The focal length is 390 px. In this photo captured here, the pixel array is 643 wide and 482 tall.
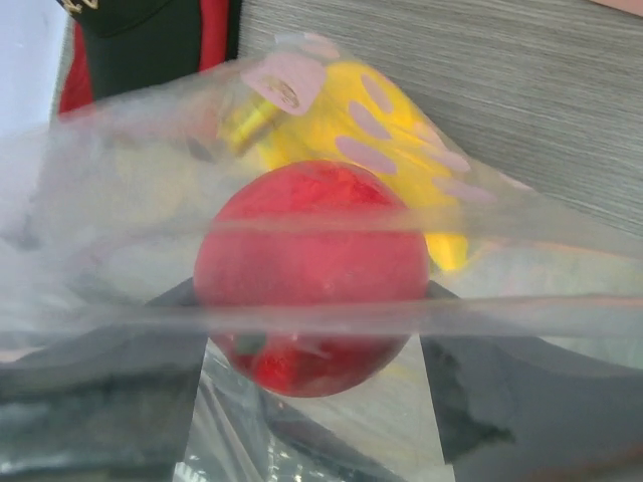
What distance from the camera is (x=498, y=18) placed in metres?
0.30

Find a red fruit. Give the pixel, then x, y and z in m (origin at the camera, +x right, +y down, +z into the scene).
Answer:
(312,276), at (-0.002, 0.007, 0.073)

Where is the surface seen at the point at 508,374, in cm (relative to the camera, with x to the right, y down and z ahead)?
(3.7, 2.6, 7.7)

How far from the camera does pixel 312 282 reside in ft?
0.24

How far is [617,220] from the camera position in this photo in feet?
0.91

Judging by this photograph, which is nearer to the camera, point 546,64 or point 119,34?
point 546,64

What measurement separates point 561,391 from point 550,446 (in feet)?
0.04

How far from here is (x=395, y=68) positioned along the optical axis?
0.33 meters

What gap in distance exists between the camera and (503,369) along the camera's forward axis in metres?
0.08

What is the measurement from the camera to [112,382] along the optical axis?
0.250ft

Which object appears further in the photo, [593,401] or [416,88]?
[416,88]

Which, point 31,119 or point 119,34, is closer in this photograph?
point 119,34

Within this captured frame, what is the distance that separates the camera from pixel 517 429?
0.241 feet

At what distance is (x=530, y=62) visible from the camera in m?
0.29

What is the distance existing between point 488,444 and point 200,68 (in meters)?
0.39

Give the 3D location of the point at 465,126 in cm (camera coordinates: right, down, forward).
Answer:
(11.5, -9.2, 31.5)

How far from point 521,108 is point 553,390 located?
290mm
